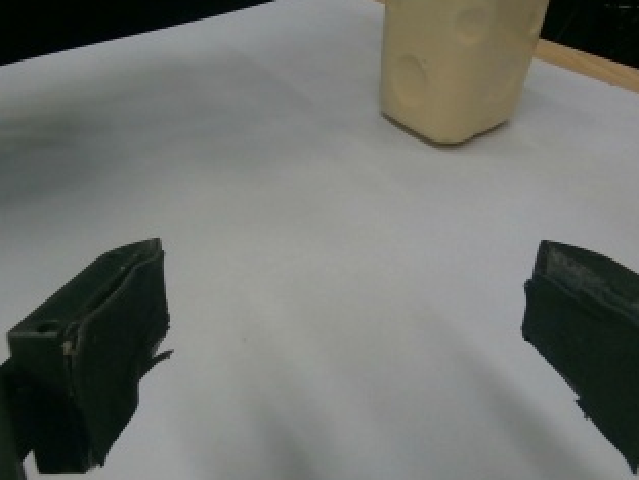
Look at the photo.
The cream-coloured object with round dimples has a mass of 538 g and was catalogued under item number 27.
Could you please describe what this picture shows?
A wrist camera's view of two dark, worn gripper fingers above a pale surface, with a cream-coloured object with round dimples standing near the top right.
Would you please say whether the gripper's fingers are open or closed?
Open
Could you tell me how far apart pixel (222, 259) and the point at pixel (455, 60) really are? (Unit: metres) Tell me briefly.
They're about 0.180 m apart.
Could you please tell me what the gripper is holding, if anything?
Nothing
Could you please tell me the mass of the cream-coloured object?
538 g
